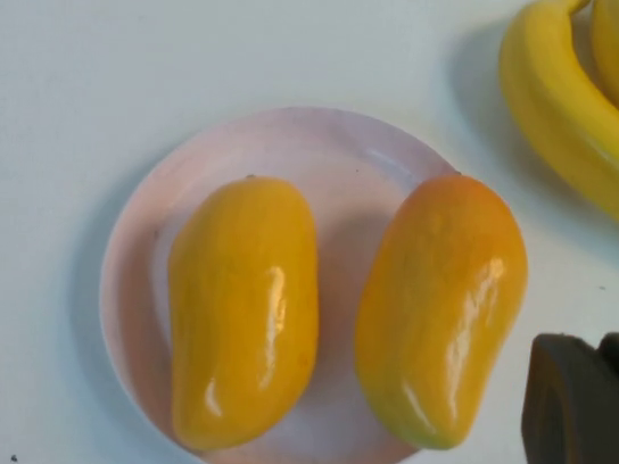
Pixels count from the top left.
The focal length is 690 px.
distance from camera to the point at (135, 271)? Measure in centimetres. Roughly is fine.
33 cm

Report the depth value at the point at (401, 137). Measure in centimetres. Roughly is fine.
35 cm

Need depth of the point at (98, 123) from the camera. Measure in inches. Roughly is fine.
15 in

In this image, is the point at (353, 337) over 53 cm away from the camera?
no

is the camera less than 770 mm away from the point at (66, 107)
yes

